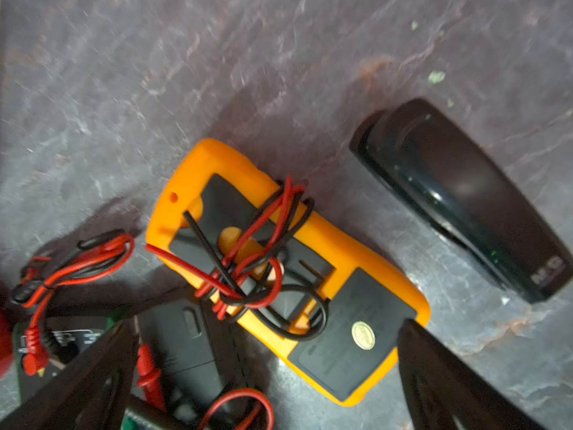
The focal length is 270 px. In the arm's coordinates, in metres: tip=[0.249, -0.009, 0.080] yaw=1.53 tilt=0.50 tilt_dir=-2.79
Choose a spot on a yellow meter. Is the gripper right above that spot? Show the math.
Yellow meter: pixel (282, 264)
Going straight down, the gripper lands at: (274, 307)
Offset right in the image ≈ 0.002 m
Offset up in the image ≈ 0.015 m
Image right, in the arm's axes = (cos(yaw), sin(yaw)) = (cos(1.53), sin(1.53)) = (0.041, 0.999)
Image up, in the arm's axes = (-sin(yaw), cos(yaw)) = (-0.999, 0.041)
Move = offset right × image right + offset up × image up = 0.002 × (0.041, 0.999) + 0.015 × (-0.999, 0.041) = (-0.015, 0.003) m
New position = tip + move = (0.249, -0.009) + (-0.015, 0.003) = (0.234, -0.006) m
Distance to move = √((-0.015)² + 0.003²) = 0.015 m
Lined up (within 0.02 m)? 0.015 < 0.02, so yes
